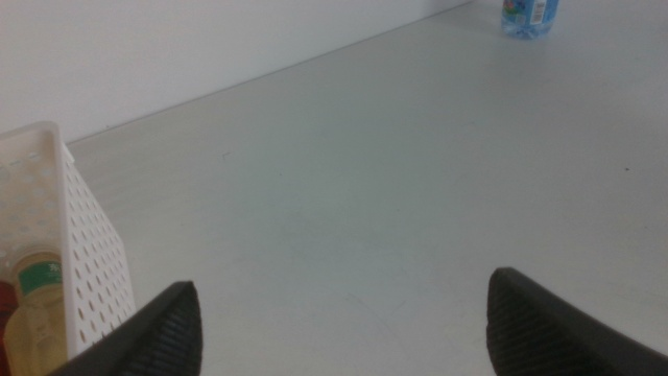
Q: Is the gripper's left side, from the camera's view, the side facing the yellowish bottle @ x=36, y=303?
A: yes
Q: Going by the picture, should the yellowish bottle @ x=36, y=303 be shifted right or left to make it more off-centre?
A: left
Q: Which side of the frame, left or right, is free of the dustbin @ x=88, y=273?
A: right
